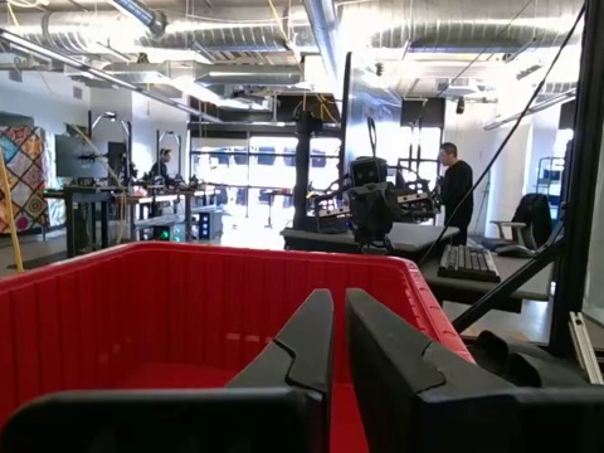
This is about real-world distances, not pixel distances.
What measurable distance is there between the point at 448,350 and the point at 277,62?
619.2 centimetres

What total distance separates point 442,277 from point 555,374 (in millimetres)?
583

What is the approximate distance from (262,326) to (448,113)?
610.5 centimetres

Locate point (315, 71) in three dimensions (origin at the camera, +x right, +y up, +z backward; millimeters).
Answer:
(181, 2157, -5666)

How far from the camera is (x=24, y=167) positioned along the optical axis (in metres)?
5.72

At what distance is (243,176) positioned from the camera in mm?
6272

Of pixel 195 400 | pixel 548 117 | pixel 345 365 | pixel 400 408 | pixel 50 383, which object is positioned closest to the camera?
pixel 195 400

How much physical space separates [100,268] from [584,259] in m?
0.81

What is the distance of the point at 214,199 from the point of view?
20.430ft

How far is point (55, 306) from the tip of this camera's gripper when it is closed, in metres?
0.47

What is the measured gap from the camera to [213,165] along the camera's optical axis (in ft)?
20.73

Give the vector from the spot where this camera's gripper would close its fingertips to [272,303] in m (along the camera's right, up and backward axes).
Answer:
(-0.057, -0.105, -0.548)

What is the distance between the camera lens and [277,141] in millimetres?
6208

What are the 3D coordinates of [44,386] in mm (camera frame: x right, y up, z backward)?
(-290, -181, -449)

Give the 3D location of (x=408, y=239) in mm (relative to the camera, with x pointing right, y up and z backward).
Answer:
(353, -44, -1357)

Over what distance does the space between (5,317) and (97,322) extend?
0.515 ft

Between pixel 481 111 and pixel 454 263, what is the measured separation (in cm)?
550.7

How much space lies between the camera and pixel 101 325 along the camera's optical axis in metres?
0.55

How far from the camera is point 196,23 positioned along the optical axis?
453.1cm

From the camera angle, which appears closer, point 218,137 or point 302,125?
point 302,125

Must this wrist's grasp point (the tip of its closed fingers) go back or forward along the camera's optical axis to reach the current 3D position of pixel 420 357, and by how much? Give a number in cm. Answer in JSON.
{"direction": "back", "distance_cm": 4.3}

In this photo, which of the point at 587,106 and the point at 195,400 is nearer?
the point at 195,400

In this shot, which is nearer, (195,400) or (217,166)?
(195,400)

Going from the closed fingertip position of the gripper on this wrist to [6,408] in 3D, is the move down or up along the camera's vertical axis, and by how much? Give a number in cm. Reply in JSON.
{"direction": "down", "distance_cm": 16.3}

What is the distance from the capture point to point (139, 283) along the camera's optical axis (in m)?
0.65

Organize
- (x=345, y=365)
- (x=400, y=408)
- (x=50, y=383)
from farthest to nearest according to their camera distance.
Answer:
(x=345, y=365) → (x=50, y=383) → (x=400, y=408)

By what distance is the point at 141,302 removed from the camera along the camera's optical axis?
2.138 ft
